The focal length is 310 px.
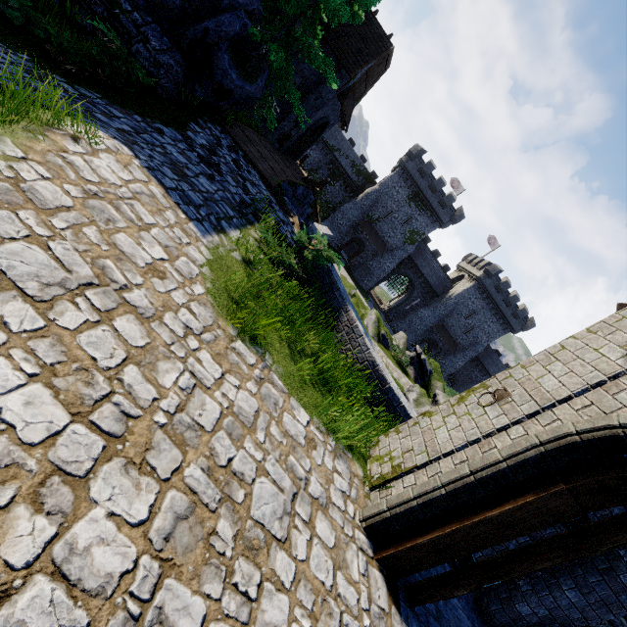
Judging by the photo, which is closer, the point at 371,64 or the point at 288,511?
the point at 288,511

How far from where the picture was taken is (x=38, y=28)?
23.6 ft

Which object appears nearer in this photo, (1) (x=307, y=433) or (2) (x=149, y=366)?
(2) (x=149, y=366)

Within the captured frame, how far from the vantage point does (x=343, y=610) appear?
2854 mm

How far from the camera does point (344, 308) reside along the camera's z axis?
25.0 feet

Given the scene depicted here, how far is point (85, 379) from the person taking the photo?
220 cm

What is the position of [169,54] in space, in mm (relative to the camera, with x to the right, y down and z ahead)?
(-3956, -7142, 8641)

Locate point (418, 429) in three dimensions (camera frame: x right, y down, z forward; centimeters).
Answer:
(160, 176, 476)

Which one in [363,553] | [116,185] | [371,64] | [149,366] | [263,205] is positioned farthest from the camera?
[371,64]

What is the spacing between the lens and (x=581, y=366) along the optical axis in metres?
3.81

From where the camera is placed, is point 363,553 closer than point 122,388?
No

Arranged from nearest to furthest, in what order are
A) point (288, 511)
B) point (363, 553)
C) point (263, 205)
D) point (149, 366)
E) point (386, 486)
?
point (149, 366) → point (288, 511) → point (363, 553) → point (386, 486) → point (263, 205)

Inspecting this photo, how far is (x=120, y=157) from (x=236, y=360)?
323 centimetres

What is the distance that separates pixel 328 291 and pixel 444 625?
6248 millimetres

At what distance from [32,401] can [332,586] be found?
9.62 feet

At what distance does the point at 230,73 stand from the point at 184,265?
7.86 m

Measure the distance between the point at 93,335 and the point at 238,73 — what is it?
9812 mm

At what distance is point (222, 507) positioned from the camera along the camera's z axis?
248 cm

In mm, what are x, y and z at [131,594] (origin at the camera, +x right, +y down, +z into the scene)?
(-1004, 1551, 1732)

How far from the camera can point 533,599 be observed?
15.6ft

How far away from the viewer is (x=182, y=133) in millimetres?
7613

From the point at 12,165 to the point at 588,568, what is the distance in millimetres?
8647

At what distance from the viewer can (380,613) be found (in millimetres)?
3223
